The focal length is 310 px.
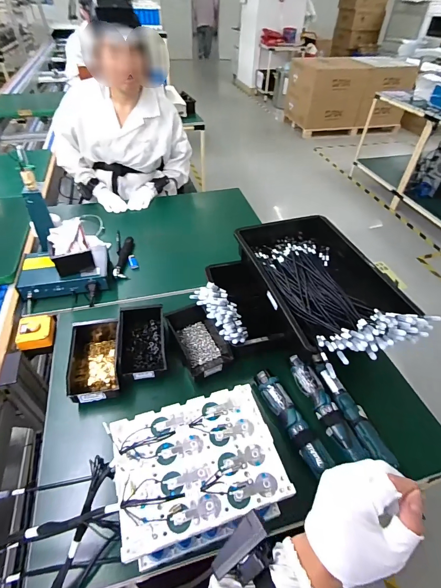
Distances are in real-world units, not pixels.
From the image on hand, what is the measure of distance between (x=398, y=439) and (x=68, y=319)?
821 millimetres

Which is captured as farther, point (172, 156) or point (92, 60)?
point (172, 156)

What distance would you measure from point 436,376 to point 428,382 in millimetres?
56

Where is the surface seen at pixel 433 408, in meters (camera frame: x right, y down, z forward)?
(1.234, 0.660, 1.817)

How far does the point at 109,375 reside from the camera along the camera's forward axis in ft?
2.360

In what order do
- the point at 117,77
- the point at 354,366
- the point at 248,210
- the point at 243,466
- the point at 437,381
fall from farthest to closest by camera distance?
the point at 437,381 → the point at 248,210 → the point at 117,77 → the point at 354,366 → the point at 243,466

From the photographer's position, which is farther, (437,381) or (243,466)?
(437,381)

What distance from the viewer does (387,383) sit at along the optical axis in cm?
73.4

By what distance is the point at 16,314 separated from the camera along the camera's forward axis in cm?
81.1

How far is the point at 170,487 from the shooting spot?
44.0 cm

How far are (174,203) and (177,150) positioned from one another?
0.688 feet

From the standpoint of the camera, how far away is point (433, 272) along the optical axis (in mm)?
2272

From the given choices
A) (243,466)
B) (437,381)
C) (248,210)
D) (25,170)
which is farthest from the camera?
(437,381)

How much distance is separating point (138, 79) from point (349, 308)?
1015 millimetres

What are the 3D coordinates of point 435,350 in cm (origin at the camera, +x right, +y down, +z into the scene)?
(127.1, 33.7, 185.7)

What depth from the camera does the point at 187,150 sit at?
1309 millimetres

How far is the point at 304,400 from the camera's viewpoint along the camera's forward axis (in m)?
0.679

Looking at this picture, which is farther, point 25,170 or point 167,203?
point 167,203

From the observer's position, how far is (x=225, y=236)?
116.4cm

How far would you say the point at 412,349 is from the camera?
76.33 inches

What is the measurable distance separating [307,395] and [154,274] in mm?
576

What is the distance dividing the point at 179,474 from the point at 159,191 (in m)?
1.135

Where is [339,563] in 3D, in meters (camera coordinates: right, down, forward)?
(0.115, 0.260, 0.304)
